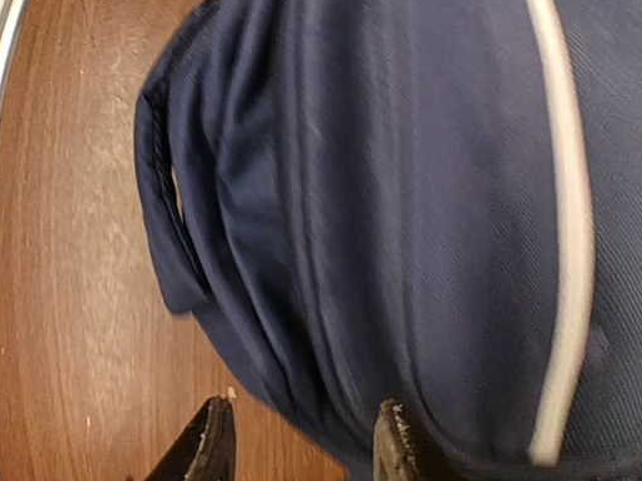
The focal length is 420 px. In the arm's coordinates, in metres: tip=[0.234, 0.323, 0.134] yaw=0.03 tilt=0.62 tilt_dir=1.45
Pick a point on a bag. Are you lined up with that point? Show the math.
Bag: at (420, 121)
Going straight down, the gripper lands at: (294, 387)
Gap right in the image ≈ 0.035 m
Gap up in the image ≈ 0.077 m
Image right, in the arm's axes = (cos(yaw), sin(yaw)) = (cos(0.03), sin(0.03)) = (1.000, 0.030)
Image up, in the arm's axes = (-sin(yaw), cos(yaw)) = (-0.030, 1.000)
Move = gap right * image right + gap up * image up = 0.035 * (1.000, 0.030) + 0.077 * (-0.030, 1.000) = (0.033, 0.078) m
New position = tip + move = (0.234, 0.323) + (0.033, 0.078) = (0.267, 0.401) m
Length of the move = sqrt(0.033^2 + 0.078^2) = 0.085 m
Lined up (within 0.02 m)? 0.085 >= 0.02, so no
